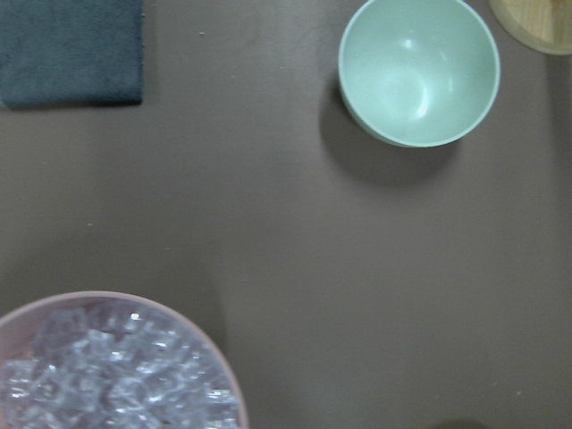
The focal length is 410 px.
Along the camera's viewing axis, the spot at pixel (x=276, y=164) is 375 mm out.
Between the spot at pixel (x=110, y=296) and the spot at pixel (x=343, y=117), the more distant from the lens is the spot at pixel (x=343, y=117).
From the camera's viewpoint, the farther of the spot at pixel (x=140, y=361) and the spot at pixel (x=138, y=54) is the spot at pixel (x=138, y=54).
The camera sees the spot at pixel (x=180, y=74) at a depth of 376 mm.
